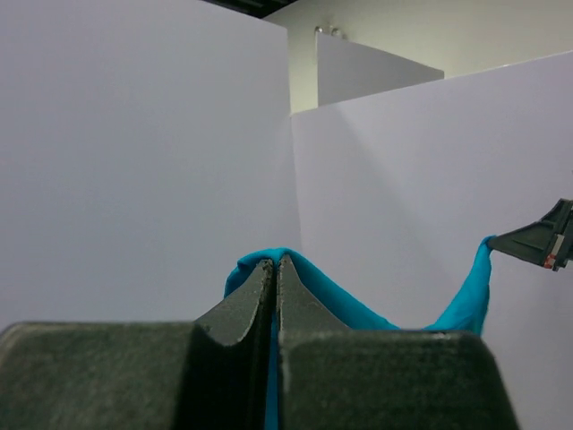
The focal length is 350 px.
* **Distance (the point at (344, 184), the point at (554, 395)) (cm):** 72.0
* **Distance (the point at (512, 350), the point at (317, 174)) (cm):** 70.7
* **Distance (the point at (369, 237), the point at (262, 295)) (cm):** 96.8
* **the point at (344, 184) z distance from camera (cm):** 106.4
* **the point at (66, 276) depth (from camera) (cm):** 70.8
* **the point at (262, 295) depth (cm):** 9.7
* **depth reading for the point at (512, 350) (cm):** 81.5
